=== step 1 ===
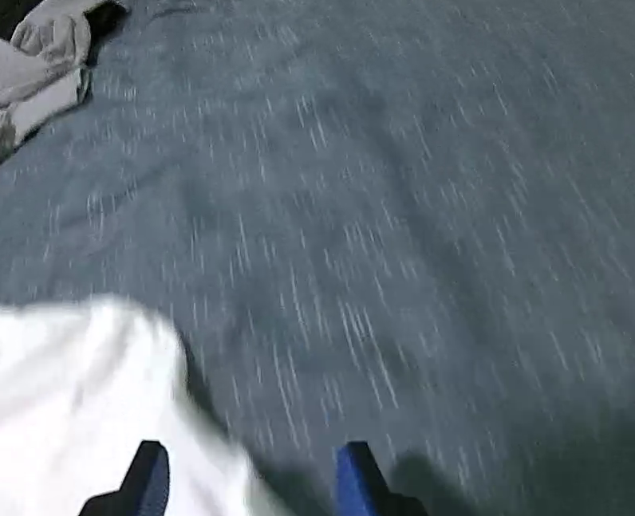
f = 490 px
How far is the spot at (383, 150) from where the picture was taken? 244 mm
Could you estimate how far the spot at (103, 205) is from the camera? 274 mm
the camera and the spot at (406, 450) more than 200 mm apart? no
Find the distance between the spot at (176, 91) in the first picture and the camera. 340 mm
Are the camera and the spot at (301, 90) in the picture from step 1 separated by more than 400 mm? no
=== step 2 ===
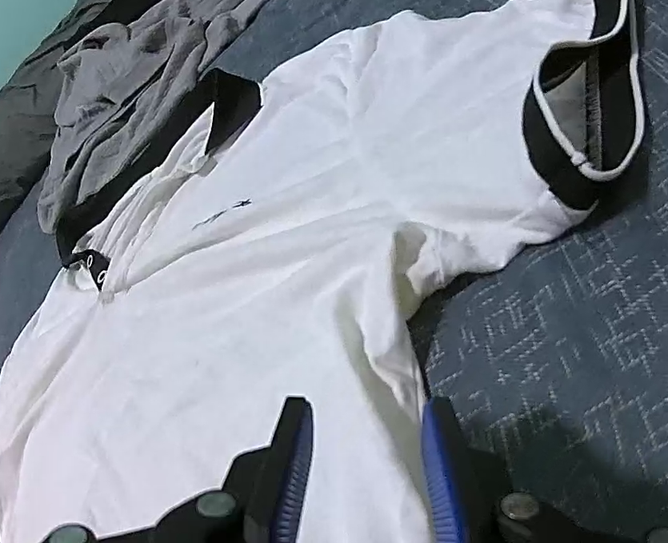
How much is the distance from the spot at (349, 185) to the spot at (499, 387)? 127 mm
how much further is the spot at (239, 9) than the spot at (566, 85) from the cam 346 mm
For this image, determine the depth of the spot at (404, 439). 152 mm
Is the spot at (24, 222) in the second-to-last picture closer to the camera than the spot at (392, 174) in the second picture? no
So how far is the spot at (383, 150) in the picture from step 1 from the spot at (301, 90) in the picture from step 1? 83 mm
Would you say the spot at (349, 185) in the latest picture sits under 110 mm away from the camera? no
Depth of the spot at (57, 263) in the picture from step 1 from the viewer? 253 mm
